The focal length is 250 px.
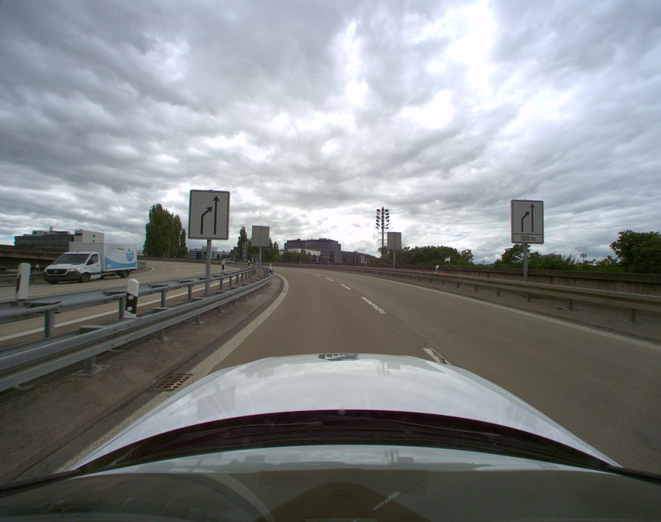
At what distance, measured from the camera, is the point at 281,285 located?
16.4m

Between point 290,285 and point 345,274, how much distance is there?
9.81 m

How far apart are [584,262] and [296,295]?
58592 mm

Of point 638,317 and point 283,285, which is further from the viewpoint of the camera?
point 283,285

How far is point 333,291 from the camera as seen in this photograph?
40.7 feet

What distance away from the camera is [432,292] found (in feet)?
35.0

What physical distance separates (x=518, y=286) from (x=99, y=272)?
25.9m

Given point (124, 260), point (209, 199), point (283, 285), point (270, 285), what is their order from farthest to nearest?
point (124, 260) → point (283, 285) → point (270, 285) → point (209, 199)

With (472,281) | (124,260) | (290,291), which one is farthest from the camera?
(124,260)

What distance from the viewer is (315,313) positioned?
7301mm

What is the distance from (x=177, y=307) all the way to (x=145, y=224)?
88.9m

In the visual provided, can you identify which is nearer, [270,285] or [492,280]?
[492,280]

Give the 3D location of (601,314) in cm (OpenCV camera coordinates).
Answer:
(640, 130, 593)

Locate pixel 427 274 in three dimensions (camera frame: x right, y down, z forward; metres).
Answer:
(5.35, 0.88, 14.33)

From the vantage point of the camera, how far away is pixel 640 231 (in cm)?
4345

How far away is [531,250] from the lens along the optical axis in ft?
159

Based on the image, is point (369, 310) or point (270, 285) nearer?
point (369, 310)

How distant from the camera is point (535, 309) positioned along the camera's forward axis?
683 cm

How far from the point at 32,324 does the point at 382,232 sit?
52.2 metres

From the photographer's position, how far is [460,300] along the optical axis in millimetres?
8816

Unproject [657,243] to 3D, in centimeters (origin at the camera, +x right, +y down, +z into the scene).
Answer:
(5532, -274, 4245)

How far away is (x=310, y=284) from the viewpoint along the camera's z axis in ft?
54.4

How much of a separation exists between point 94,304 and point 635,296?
1106 centimetres
